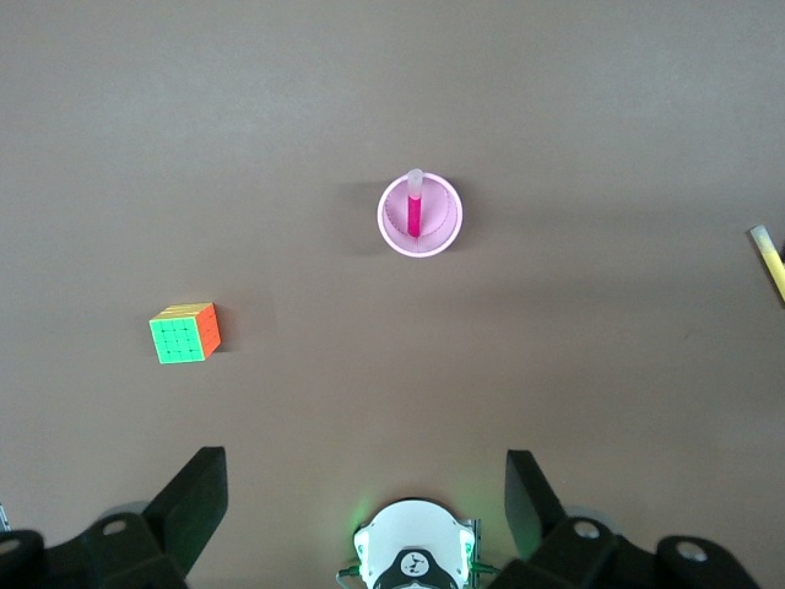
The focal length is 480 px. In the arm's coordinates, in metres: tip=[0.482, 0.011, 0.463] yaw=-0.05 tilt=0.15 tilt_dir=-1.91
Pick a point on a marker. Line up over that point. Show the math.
Marker: at (413, 212)
Spot straight below the gripper: (403, 264)
Offset right in the picture ≈ 0.015 m
Offset up in the picture ≈ 0.070 m
Picture right, in the arm's axes = (cos(yaw), sin(yaw)) = (cos(-0.05), sin(-0.05)) = (0.999, -0.050)
Picture up, in the arm's axes = (-sin(yaw), cos(yaw)) = (0.050, 0.999)
Move = offset right · picture right + offset up · picture up = 0.015 · (0.999, -0.050) + 0.070 · (0.050, 0.999) = (0.018, 0.069) m
Target = tip + move = (0.482, 0.011) + (0.018, 0.069) = (0.500, 0.080) m
Length of the move = √(0.018² + 0.069²) = 0.071 m
Lined up to begin with (within 0.02 m)? 0.071 ≥ 0.02, so no
